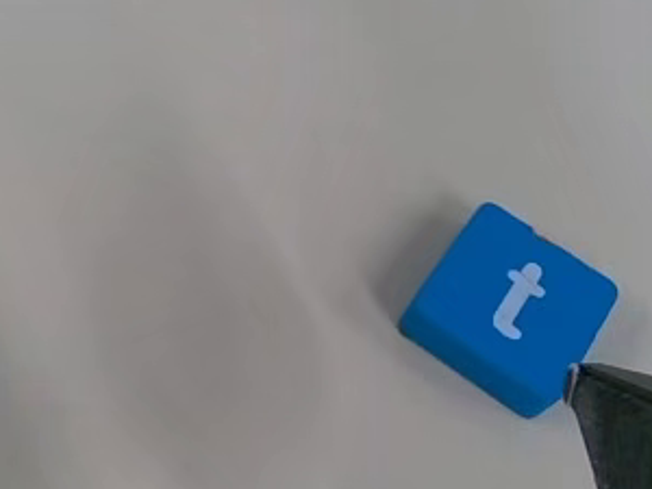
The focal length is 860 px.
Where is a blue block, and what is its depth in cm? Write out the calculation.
Position in the image: (513, 307)
Endpoints: (468, 377), (555, 247)
Apparent size = √((555 - 468)² + (377 - 247)²) = 156 px
True size ≈ 3.0 cm
Depth = focal length × true size / apparent size = 860 × 3.0 / 156 = 16.5 cm
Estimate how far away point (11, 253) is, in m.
0.165
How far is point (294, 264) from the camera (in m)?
0.170
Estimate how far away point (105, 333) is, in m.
0.161
